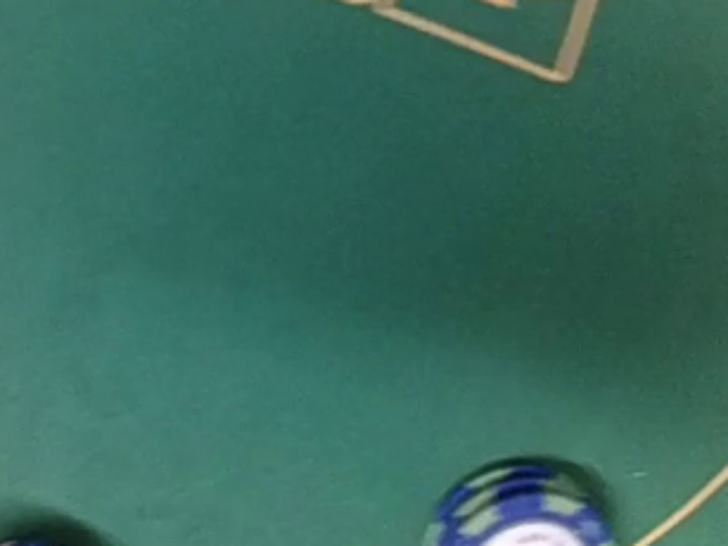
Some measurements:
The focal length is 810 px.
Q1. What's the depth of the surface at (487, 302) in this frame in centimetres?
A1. 17.2 cm

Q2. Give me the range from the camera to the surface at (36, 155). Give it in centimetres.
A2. 16.3 cm

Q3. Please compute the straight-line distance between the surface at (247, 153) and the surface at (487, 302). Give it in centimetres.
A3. 6.0 cm

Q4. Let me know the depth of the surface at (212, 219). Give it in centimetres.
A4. 16.7 cm

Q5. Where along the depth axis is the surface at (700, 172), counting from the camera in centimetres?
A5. 17.2 cm

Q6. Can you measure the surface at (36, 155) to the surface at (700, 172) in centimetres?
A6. 14.8 cm

